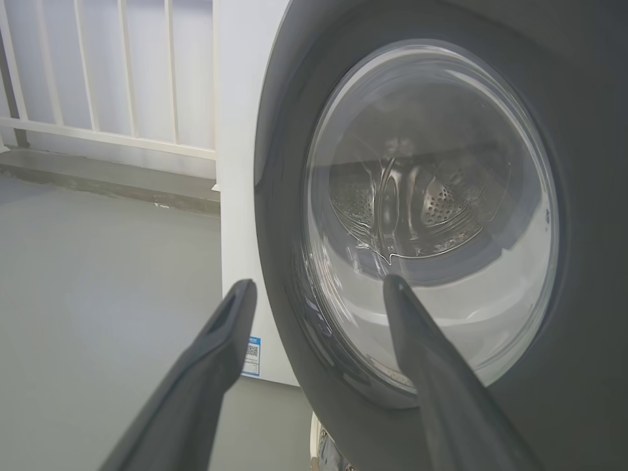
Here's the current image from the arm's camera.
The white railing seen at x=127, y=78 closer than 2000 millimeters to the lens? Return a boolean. True
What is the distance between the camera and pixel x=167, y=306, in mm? 808
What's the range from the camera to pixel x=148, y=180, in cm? 133.6
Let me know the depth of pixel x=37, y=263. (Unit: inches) 35.3
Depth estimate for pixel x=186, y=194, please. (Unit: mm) 1293
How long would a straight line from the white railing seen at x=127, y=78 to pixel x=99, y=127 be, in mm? 251
